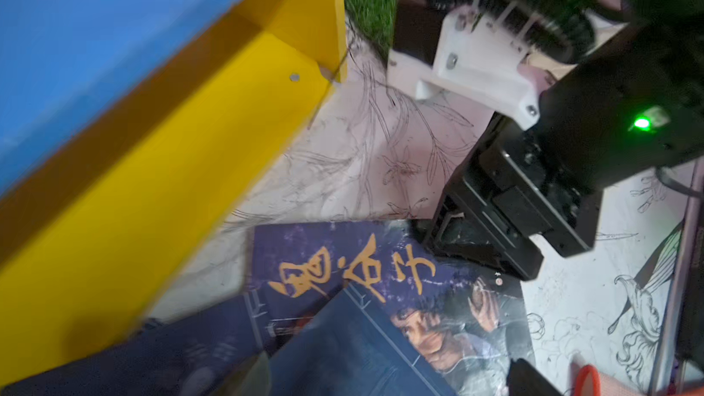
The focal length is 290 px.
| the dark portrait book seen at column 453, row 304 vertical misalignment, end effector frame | 8 centimetres down |
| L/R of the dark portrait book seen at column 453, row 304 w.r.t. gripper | Right |
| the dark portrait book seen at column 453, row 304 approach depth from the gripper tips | 11 centimetres |
